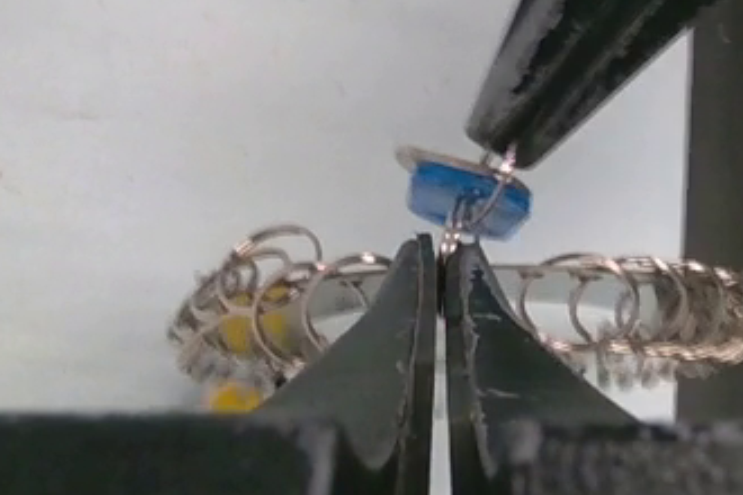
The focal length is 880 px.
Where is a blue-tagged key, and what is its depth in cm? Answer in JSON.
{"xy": [491, 199], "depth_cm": 15.4}
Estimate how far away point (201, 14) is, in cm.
33.5
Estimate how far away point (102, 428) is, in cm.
3.5
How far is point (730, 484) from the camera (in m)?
0.03
